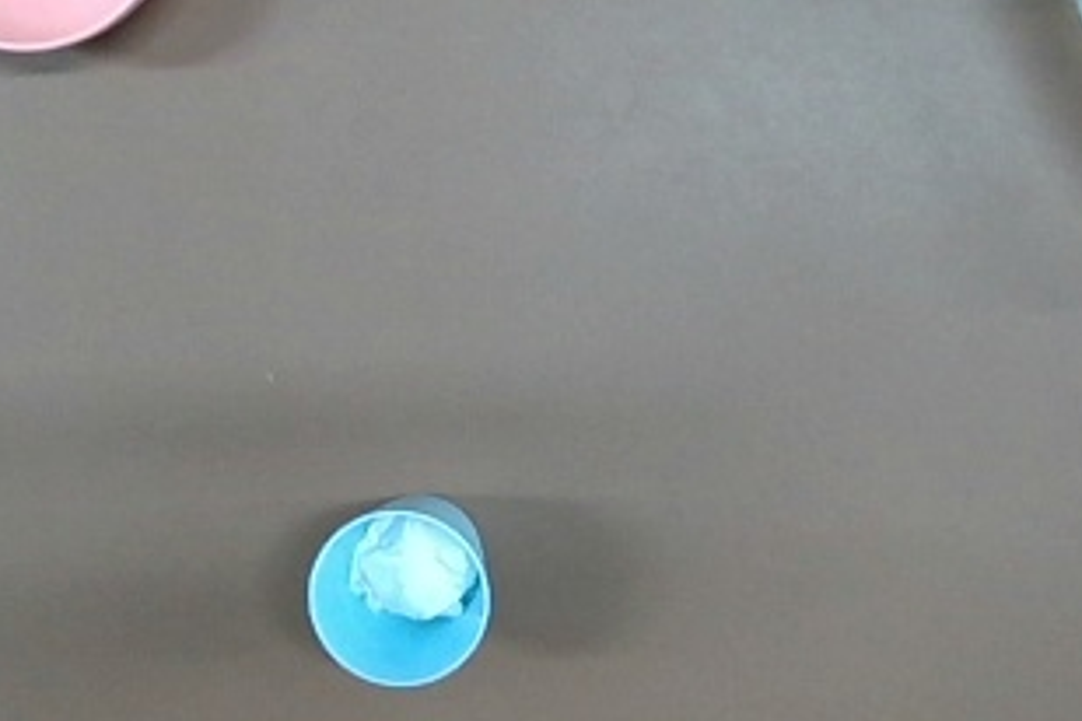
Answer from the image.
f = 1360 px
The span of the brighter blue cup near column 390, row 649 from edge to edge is 7.9 centimeters.
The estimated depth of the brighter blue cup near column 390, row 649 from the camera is 60.6 centimeters.
